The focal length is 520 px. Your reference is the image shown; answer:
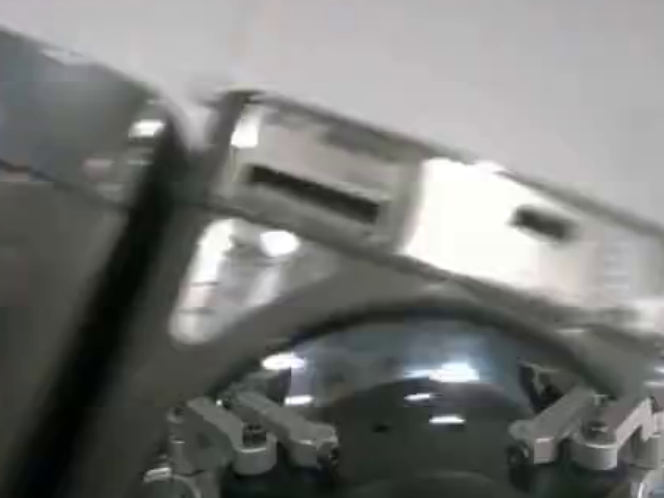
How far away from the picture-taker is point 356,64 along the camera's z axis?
1.489m

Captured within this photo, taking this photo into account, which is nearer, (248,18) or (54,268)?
(54,268)

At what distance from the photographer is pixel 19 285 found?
0.542 metres

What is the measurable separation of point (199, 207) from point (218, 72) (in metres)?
1.028

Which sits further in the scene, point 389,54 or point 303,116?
point 389,54

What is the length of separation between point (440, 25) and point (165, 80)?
81.1 centimetres

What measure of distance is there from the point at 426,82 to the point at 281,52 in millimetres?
422

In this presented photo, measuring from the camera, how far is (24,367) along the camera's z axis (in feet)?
1.754

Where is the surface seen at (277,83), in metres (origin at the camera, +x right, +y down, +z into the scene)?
(-0.145, -0.455, 1.455)

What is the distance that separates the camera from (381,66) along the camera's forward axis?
149.4cm

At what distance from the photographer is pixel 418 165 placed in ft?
1.780

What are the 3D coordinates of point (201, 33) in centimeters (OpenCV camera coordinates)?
(-35.7, -59.3, 147.5)

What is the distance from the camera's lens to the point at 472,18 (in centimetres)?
155.9

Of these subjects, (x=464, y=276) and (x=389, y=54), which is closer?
(x=464, y=276)

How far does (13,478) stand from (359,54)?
4.295ft

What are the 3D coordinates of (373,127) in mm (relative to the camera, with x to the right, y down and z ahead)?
(45, -129, 551)

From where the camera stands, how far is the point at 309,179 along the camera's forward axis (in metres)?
0.534

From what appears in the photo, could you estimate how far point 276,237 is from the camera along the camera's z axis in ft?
1.694

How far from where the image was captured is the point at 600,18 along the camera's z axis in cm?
159.3

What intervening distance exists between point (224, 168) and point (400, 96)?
1.043 m

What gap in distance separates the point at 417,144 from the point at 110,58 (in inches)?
46.28
